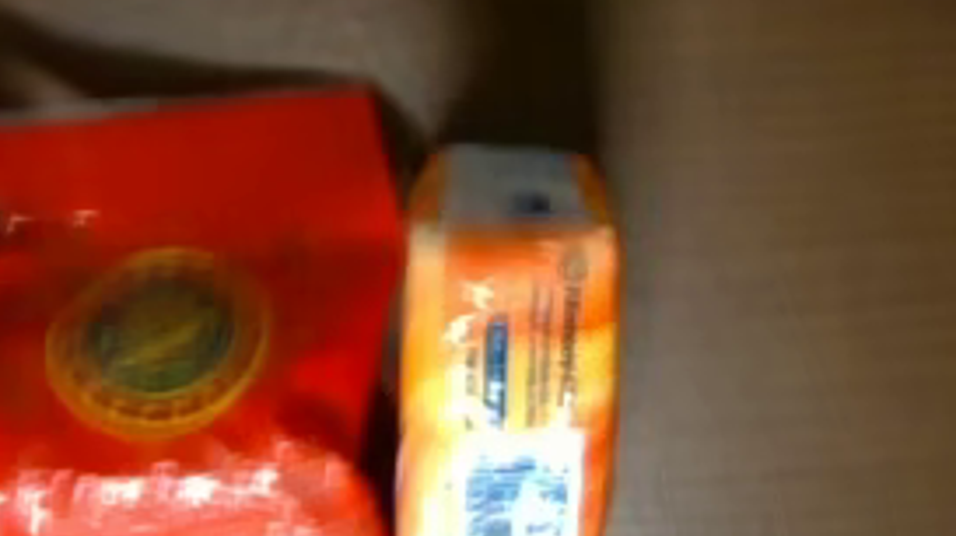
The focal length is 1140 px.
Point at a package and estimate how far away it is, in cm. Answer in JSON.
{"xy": [516, 250], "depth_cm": 13.5}
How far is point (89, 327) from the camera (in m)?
0.155
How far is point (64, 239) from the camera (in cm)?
15.9
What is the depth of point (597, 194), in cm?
15.4
